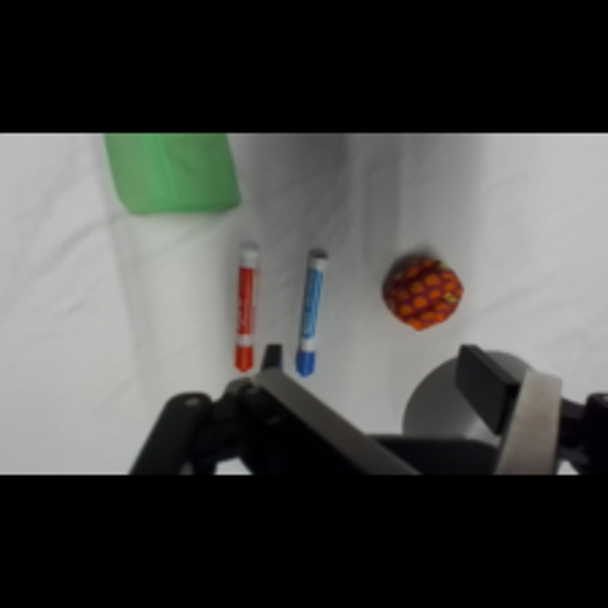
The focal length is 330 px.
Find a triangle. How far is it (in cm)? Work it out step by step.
Pixel: (175, 172)
Edge pixels: (112, 173), (234, 173)
Apparent span = 234 - 112 = 122 px
True span ≈ 9.9 cm
Depth = focal length · true span / apparent span = 330 · 9.9 / 122 = 26.8 cm
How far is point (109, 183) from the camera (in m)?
0.284
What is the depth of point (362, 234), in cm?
31.5
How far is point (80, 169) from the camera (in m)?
0.279
